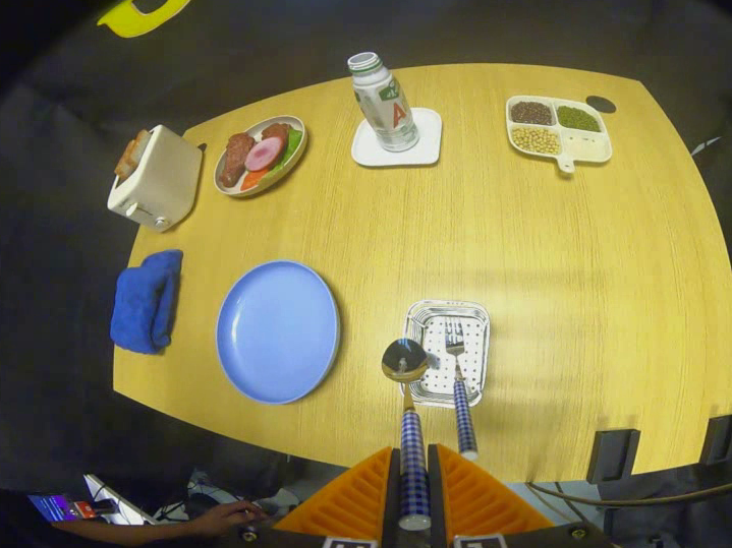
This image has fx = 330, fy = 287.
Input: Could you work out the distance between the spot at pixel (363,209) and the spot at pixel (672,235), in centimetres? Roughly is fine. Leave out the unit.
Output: 45
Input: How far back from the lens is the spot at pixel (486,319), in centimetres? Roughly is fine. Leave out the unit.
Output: 32
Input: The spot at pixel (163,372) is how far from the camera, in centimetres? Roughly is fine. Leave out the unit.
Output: 51
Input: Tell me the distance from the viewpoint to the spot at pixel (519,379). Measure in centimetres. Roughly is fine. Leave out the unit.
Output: 32
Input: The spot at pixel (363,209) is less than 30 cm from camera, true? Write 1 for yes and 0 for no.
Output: 0
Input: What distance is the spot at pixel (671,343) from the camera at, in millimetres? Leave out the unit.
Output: 266
